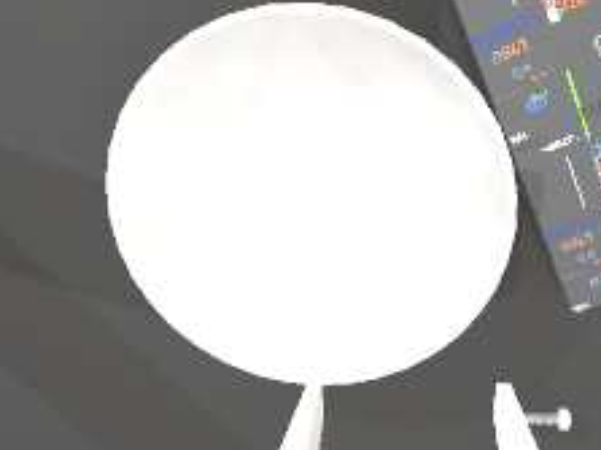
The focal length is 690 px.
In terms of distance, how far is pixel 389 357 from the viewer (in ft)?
1.059

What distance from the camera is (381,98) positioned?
0.296m

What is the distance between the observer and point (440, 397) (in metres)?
0.365

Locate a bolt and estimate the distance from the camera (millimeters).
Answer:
[551,419], 353 millimeters

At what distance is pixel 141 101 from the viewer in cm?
28.4

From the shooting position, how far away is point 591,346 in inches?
13.40

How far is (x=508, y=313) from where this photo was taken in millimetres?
339

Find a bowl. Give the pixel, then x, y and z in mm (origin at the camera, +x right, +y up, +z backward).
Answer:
[311,192], at (6, 14, -321)

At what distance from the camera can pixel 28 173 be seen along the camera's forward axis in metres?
0.340

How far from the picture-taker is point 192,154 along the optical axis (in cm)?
31.5
